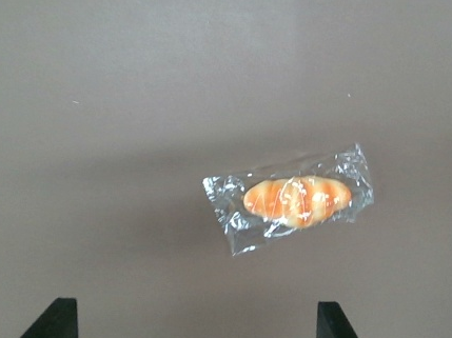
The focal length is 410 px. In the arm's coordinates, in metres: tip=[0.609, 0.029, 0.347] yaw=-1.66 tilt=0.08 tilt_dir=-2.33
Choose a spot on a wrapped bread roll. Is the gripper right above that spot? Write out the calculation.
Wrapped bread roll: pixel (296, 200)
Where the gripper would land: (195, 137)
Gap right in the picture ≈ 0.121 m
Gap up in the picture ≈ -0.075 m
Picture right, in the arm's axes = (cos(yaw), sin(yaw)) = (cos(-1.66), sin(-1.66)) = (-0.089, -0.996)
Picture up, in the arm's axes = (-sin(yaw), cos(yaw)) = (0.996, -0.089)
Move = gap right · picture right + gap up · picture up = 0.121 · (-0.089, -0.996) + (-0.075) · (0.996, -0.089) = (-0.085, -0.114) m
New position = tip + move = (0.609, 0.029) + (-0.085, -0.114) = (0.524, -0.085) m
Length of the move = √((-0.085)² + (-0.114)²) = 0.142 m
Lined up (within 0.02 m)? 0.142 ≥ 0.02, so no
